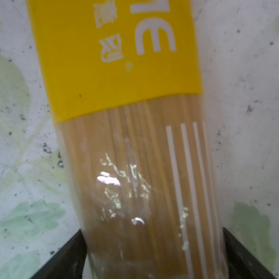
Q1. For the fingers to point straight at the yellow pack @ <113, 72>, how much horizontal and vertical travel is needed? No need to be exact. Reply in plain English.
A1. Before approaching the yellow pack @ <113, 72>, the arm must first move 1 centimetre to the left and 8 centimetres up.

